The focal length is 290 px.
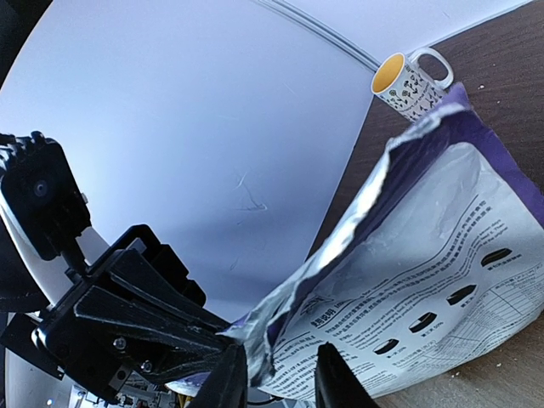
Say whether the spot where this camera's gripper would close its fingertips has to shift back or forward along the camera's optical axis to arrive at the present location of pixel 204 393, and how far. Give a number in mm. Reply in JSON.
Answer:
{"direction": "back", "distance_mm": 31}

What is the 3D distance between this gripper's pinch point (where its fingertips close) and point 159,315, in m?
0.052

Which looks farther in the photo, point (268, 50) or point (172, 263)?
point (268, 50)

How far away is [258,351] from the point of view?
9.3cm

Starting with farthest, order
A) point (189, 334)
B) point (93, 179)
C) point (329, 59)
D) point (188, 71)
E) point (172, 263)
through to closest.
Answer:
point (329, 59) > point (188, 71) > point (93, 179) > point (172, 263) > point (189, 334)

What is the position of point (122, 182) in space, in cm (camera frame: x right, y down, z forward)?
(-35.3, -4.6, 60.0)

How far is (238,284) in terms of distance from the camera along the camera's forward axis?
0.694 meters

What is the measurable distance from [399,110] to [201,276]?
1.829 feet

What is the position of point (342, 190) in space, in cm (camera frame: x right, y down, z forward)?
(15.5, -2.7, 66.9)

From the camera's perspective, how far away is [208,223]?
2.186 feet

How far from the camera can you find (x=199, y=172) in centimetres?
65.4

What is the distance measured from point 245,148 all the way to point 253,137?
0.114 feet

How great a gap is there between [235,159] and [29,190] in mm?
593

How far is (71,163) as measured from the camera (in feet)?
1.839

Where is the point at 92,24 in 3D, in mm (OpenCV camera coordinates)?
(-476, -460, 541)

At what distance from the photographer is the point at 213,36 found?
64.1 centimetres

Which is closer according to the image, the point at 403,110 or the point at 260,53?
the point at 403,110

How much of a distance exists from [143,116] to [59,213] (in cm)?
58.1

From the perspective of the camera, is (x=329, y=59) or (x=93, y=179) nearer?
(x=93, y=179)

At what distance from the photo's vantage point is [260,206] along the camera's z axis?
0.700 meters

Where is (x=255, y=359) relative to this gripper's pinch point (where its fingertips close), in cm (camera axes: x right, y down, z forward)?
(-0.9, 0.3, 0.3)

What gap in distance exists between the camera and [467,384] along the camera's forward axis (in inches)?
8.43

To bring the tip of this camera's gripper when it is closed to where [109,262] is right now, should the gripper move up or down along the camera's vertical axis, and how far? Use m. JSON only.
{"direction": "up", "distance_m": 0.022}

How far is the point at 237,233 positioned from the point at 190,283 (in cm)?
51.3

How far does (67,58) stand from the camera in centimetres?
53.1

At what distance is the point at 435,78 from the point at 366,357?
549mm

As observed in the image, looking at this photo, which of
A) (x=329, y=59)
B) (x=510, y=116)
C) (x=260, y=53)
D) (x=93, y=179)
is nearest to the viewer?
(x=510, y=116)
